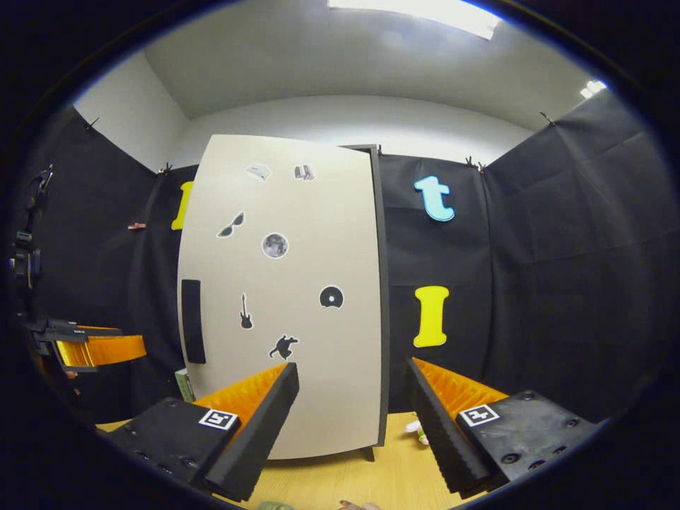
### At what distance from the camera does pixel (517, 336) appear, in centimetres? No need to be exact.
72 centimetres

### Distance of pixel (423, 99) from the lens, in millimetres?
1261 millimetres

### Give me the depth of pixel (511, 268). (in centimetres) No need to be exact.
82 centimetres

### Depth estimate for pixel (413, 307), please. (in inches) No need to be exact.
34 inches

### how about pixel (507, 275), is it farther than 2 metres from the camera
no

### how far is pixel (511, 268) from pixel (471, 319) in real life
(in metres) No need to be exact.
0.32 metres

